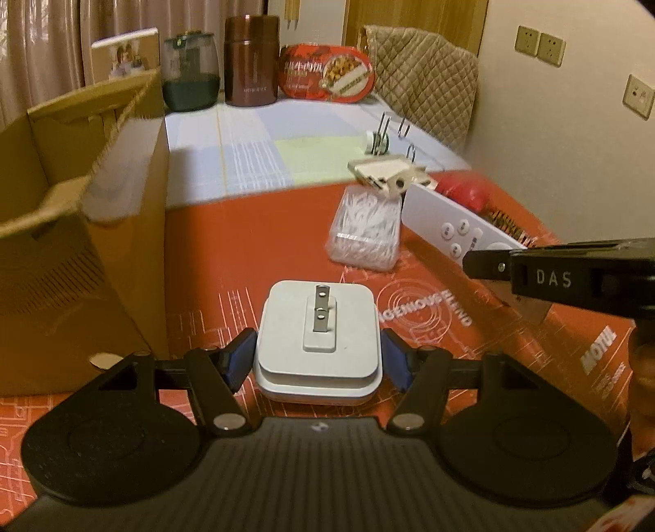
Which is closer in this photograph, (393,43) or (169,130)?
(169,130)

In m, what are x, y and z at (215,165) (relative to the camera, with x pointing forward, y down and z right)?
(0.364, -0.121, -0.134)

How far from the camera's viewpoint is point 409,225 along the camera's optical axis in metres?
0.242

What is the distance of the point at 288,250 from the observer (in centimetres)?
26.4

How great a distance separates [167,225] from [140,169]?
3.93 inches

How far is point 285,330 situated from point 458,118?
3.056 feet

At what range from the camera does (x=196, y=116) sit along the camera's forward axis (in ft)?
1.649

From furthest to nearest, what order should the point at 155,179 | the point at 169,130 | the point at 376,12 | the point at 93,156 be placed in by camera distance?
the point at 376,12
the point at 169,130
the point at 93,156
the point at 155,179

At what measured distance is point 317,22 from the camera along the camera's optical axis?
2.304 feet

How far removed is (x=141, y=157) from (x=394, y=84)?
0.697 m

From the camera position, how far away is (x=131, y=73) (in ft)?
1.312

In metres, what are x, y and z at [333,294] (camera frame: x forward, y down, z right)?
(0.158, 0.018, 0.007)

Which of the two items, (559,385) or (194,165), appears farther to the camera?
(194,165)

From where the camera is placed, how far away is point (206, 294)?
0.221 m

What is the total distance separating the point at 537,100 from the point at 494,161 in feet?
0.899

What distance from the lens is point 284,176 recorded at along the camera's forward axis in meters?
0.351

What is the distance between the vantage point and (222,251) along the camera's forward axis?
256 millimetres

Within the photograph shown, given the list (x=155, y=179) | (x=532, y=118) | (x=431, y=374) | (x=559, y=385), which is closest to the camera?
(x=431, y=374)

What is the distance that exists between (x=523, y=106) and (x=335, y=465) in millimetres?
1015

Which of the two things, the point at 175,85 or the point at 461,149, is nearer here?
the point at 175,85

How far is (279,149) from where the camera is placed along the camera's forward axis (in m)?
0.407

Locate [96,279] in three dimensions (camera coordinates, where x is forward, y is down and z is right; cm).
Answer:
(9.8, 0.8, -8.9)

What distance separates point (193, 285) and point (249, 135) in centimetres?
30.3
